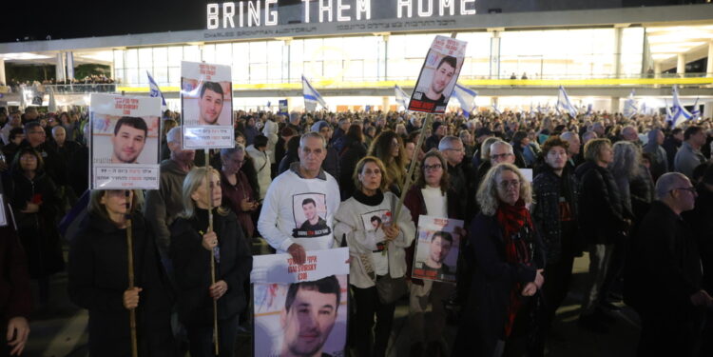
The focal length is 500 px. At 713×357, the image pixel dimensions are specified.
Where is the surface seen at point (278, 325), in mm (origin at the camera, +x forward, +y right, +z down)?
(3896, -607, 1134)

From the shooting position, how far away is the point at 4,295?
2.90 m

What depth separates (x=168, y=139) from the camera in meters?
5.34

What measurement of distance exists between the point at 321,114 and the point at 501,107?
833 inches

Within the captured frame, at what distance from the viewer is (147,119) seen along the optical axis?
139 inches

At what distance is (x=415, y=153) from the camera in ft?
13.2

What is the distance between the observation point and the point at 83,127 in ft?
42.2

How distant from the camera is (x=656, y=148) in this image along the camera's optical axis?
8625 mm

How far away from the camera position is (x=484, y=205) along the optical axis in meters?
3.94

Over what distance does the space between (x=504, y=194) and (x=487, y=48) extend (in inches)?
1635

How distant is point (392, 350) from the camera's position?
4.92 metres

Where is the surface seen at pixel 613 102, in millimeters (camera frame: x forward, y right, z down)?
(39594, 20233, -5984)

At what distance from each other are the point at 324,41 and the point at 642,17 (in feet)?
83.8

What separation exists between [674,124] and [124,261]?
18.6 meters

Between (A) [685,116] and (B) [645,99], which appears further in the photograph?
(B) [645,99]

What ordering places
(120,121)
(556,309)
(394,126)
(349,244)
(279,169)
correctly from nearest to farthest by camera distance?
1. (120,121)
2. (349,244)
3. (556,309)
4. (279,169)
5. (394,126)

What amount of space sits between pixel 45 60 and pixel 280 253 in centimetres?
7129

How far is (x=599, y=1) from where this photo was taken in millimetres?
49812

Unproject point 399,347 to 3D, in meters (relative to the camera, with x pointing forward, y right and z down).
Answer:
(5.00, 0.43, 1.67)

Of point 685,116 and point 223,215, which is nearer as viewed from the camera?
point 223,215

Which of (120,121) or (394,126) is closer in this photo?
(120,121)

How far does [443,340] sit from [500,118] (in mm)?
20915

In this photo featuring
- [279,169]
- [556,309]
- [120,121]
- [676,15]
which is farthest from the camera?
[676,15]
